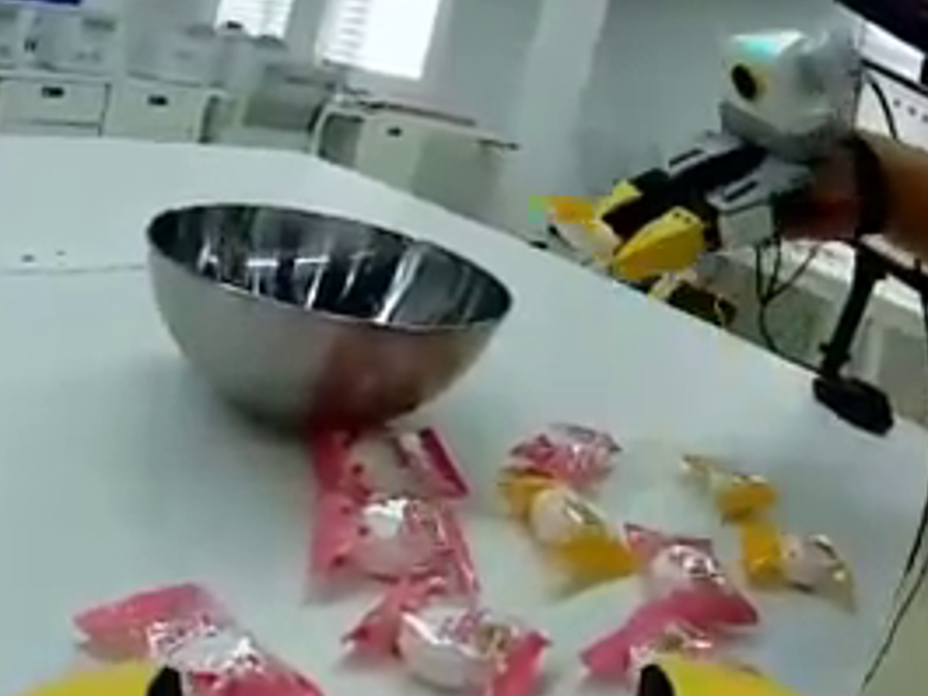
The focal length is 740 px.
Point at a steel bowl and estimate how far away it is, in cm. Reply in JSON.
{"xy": [313, 316], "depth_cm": 30.7}
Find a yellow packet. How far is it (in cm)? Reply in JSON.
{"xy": [555, 515], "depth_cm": 33.9}
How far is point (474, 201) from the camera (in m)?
4.011
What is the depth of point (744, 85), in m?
0.385
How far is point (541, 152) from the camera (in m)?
4.460
